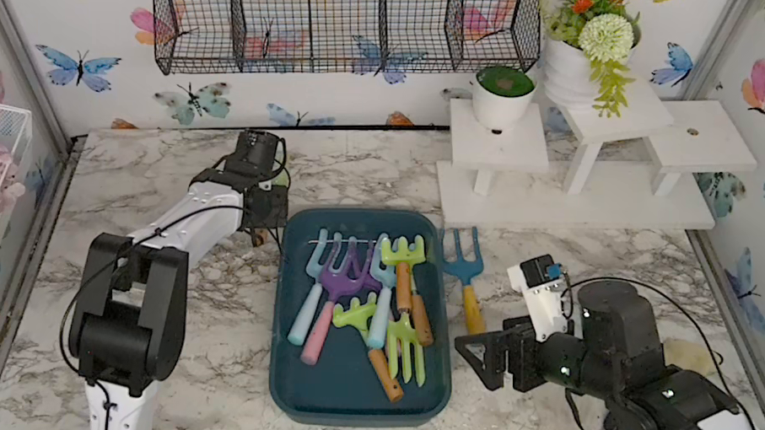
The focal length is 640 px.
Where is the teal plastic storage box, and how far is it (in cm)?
(378, 355), 92.3 cm
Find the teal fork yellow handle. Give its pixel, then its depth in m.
(472, 309), 0.984 m
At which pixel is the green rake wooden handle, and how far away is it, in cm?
(399, 252), 104.5 cm
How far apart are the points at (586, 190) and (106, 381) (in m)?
0.870
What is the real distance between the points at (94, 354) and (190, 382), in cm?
35.6
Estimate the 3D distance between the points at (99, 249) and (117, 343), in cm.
8.9
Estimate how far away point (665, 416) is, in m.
0.568
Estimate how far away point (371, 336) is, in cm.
92.2
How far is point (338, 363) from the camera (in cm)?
93.9
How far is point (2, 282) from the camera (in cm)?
108.1
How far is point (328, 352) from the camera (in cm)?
95.1
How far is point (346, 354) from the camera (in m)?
0.950
